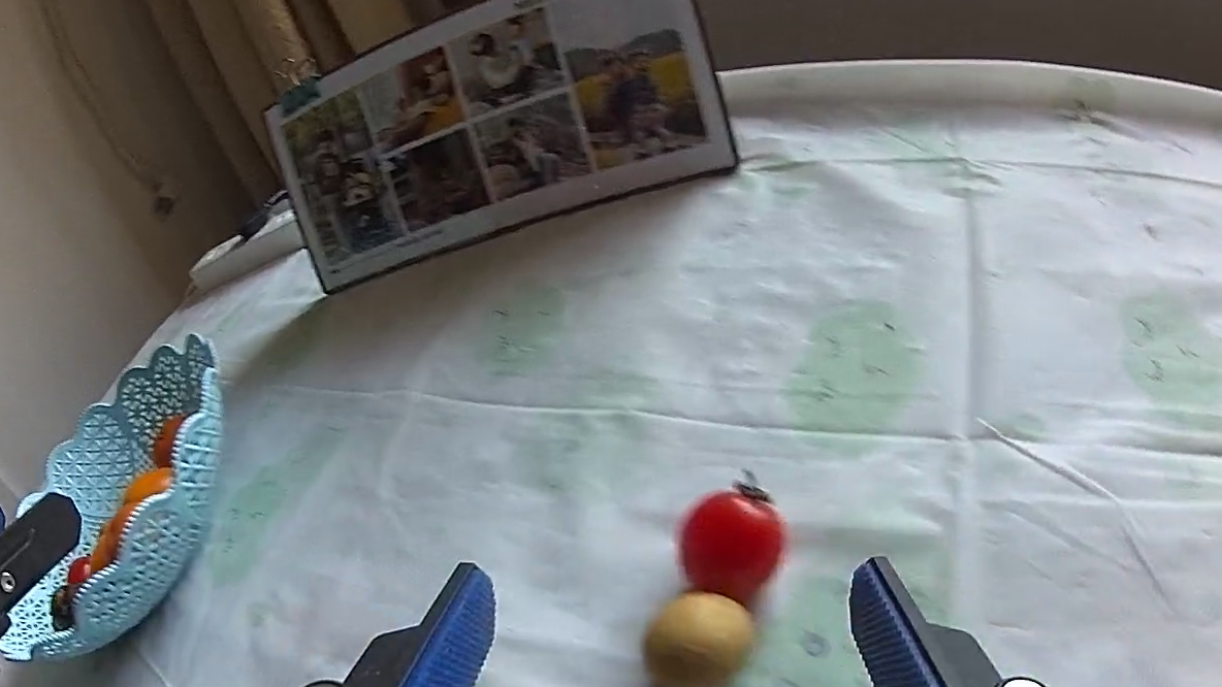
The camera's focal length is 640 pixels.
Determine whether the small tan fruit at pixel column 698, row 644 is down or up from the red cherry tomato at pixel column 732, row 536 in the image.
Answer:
Down.
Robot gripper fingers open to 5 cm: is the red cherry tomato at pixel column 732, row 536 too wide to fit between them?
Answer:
No.
